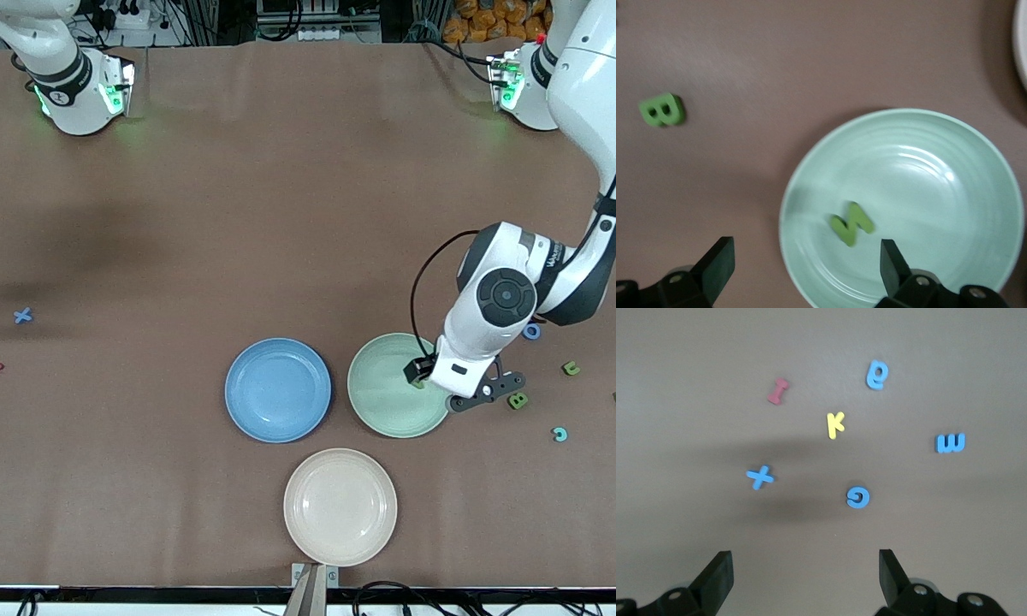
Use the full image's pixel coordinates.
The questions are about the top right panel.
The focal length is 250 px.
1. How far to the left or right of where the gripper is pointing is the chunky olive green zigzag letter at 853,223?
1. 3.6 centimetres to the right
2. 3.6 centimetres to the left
1. 3.6 centimetres to the right
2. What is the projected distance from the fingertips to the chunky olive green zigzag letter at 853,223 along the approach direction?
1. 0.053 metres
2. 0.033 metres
1. 0.053 metres
